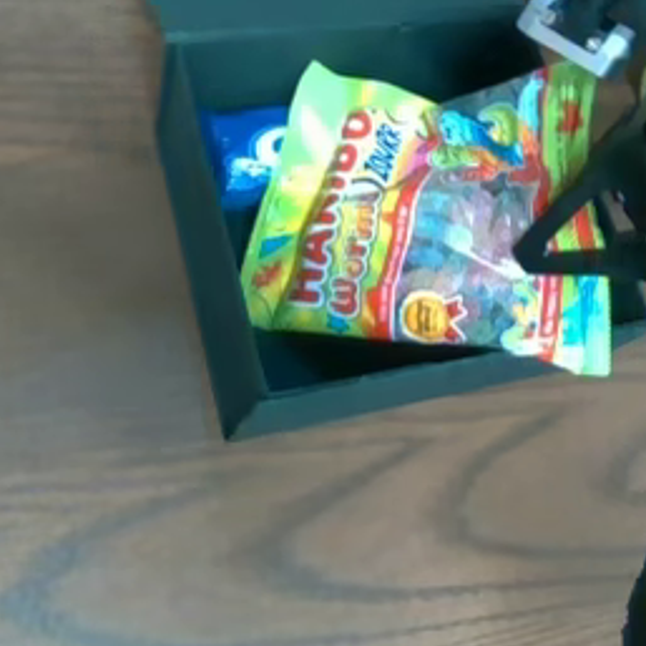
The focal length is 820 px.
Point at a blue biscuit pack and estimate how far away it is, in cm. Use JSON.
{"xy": [245, 131], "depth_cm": 42.7}
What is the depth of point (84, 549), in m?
0.375
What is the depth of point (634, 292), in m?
0.388
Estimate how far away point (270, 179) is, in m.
0.420
